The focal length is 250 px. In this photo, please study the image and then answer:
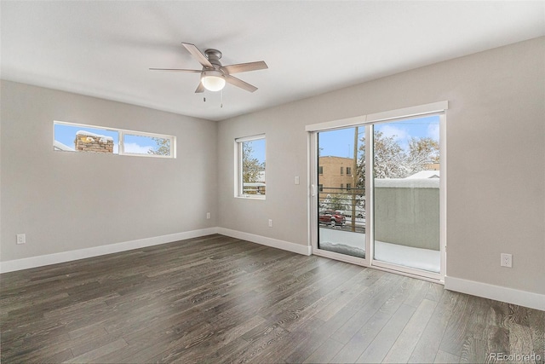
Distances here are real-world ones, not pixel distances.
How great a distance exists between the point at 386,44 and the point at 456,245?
2.21 meters

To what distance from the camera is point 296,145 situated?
4.17 m

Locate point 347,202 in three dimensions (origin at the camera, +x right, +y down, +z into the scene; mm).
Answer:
(1112, 302, 3711)

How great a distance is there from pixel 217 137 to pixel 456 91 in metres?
4.38

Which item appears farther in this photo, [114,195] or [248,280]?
[114,195]

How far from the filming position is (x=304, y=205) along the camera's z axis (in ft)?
13.4

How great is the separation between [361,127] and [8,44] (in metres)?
3.98

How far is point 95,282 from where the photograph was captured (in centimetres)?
296

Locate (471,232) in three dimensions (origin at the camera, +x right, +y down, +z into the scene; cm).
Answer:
(207, 52, 262)

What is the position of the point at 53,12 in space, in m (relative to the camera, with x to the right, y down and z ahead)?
(-1.71, -1.32, 1.97)

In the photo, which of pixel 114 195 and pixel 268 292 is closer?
pixel 268 292

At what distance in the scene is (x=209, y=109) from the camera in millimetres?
4695

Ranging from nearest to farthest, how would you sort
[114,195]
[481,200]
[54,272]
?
[481,200] → [54,272] → [114,195]

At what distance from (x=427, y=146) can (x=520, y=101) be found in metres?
0.87

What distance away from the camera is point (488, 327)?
2004 mm

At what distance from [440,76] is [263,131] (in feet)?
9.17

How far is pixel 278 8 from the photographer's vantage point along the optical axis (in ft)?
6.32

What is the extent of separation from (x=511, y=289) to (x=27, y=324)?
14.2ft

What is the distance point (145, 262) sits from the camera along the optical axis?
366 cm

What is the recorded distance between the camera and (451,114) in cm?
272

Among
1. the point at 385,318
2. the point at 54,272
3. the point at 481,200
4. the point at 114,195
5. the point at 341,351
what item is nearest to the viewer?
the point at 341,351

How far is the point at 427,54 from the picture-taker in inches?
103

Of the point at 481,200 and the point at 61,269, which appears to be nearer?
the point at 481,200
